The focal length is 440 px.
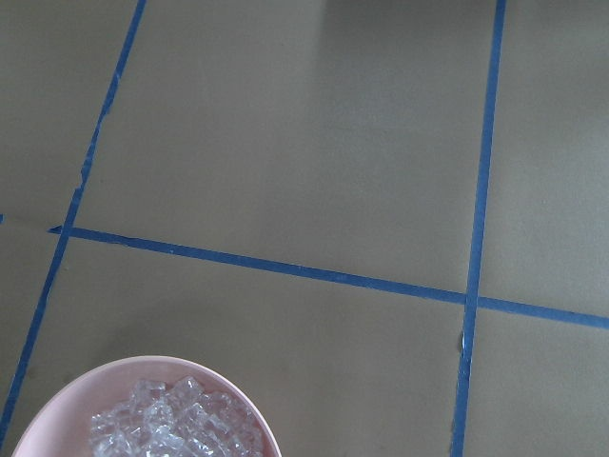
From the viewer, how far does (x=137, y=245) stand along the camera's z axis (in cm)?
43.7

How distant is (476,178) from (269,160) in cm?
20.6

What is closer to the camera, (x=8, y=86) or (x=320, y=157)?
(x=320, y=157)

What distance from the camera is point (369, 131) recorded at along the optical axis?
0.452 m

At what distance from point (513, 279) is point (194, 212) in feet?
1.024

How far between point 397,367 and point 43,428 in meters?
0.284

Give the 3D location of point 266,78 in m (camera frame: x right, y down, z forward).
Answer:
(-0.042, -0.160, 0.475)

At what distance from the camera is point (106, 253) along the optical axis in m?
0.437

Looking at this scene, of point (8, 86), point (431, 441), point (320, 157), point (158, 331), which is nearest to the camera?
point (431, 441)

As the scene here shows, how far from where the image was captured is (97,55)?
0.496 meters

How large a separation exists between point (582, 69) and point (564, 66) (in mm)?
18

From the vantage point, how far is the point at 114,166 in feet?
1.510

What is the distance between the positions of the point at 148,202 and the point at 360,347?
253mm

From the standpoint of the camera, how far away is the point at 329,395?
391 millimetres

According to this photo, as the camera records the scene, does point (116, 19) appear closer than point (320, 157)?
No

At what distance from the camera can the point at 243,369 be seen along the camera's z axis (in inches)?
15.82

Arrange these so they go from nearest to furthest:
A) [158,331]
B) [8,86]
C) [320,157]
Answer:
[158,331], [320,157], [8,86]

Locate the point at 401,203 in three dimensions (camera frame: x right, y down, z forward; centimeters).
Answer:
(9.3, -2.3, 43.1)

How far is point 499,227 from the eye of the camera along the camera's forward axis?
419mm

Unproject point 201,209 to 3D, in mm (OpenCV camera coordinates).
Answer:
(-105, -17, 442)

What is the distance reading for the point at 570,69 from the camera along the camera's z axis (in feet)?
1.496

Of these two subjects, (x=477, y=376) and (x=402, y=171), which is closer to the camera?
(x=477, y=376)
